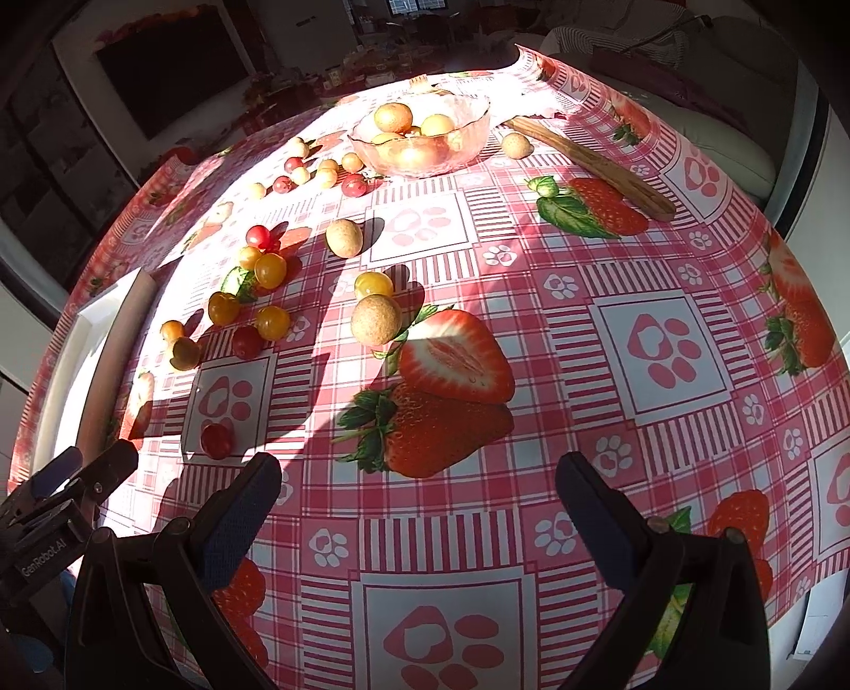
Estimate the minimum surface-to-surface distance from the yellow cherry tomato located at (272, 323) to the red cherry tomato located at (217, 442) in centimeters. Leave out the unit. 5.7
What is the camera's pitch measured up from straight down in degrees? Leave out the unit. 33
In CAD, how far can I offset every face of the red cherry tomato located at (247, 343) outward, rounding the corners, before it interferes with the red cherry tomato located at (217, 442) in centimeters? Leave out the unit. 4.4
